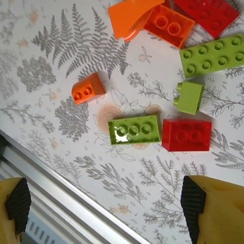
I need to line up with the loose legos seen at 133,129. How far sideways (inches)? 1.5 inches to the right.
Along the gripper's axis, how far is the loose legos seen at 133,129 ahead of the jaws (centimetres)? 19.1 centimetres.
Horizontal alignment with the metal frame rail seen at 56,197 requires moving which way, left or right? Left.
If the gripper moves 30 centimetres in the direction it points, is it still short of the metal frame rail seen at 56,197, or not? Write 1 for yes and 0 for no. 0
